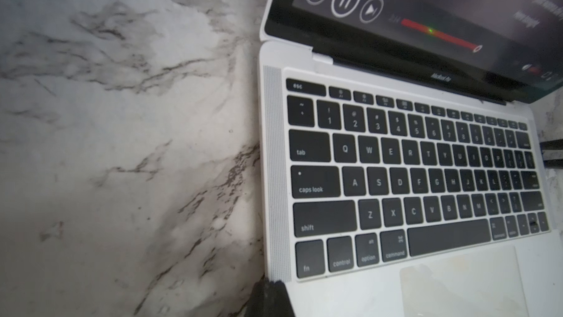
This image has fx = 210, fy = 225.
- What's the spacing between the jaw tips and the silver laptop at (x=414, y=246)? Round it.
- Roughly 10 centimeters
